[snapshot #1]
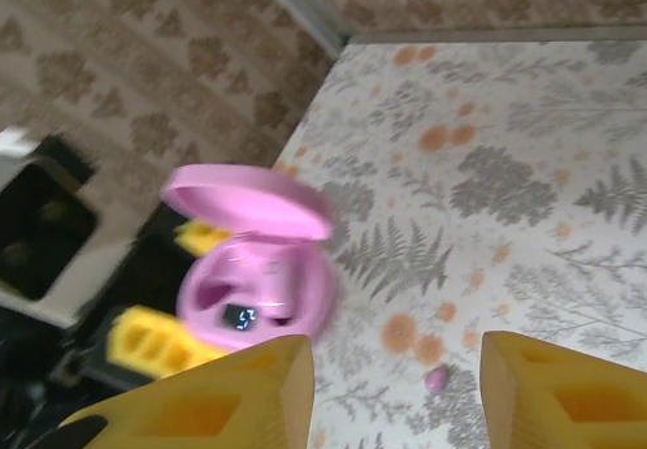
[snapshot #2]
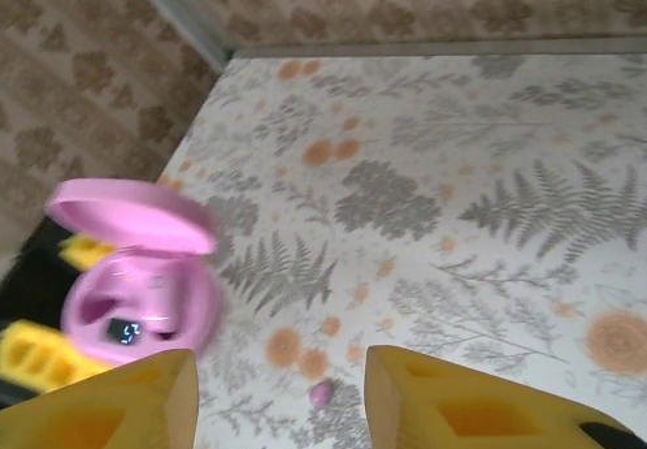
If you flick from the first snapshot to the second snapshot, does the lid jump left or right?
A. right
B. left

B.

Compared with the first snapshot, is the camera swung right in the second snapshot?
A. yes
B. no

A.

